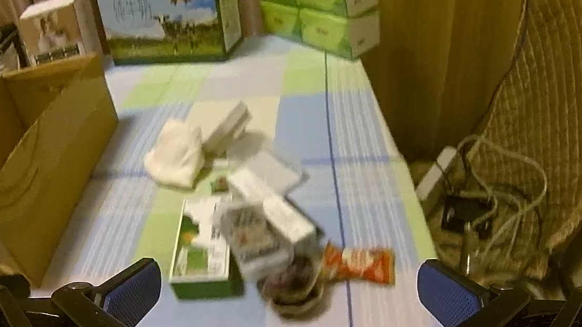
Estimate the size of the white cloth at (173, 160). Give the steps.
True span ≈ 8.3 cm
Opposite edges: (163, 184), (190, 125)
Span in pixels = sqrt((190 - 163)^2 + (184 - 125)^2) = 65 px
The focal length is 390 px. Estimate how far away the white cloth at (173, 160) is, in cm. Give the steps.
Distance from the camera = focal length * true span / span in pixels = 390 * 8.3 / 65 = 49.8 cm
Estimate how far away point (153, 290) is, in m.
0.111
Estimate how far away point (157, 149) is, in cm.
49.5
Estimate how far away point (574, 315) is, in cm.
6.4
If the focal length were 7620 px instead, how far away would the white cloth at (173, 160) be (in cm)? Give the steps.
Distance from the camera = focal length * true span / span in pixels = 7620 * 8.3 / 65 = 973.0 cm
